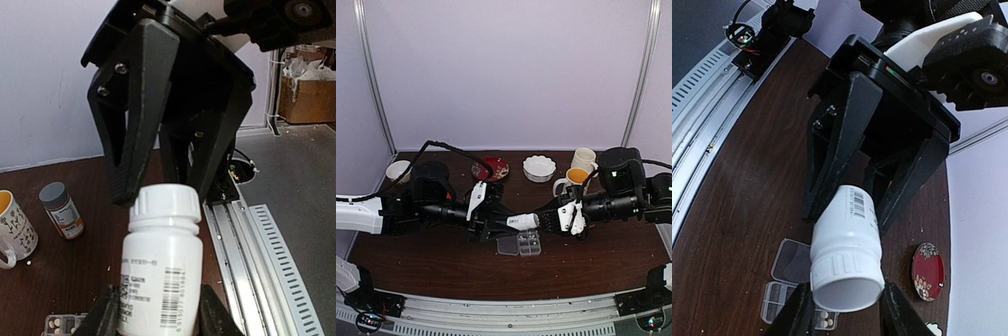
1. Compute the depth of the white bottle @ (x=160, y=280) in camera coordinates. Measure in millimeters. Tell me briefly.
73 mm, roughly.
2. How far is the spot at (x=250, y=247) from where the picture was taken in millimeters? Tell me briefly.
Around 375 mm.
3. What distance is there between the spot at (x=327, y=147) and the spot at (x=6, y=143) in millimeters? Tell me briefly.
Around 1034 mm.
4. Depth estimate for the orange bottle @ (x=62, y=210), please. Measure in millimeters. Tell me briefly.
It's about 379 mm away.
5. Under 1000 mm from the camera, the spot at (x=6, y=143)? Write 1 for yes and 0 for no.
1
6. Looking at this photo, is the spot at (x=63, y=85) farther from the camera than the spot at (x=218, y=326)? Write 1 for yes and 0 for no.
1
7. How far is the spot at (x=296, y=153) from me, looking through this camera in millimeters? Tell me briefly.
The depth is 588 mm.
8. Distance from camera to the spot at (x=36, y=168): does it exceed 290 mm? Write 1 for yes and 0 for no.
1
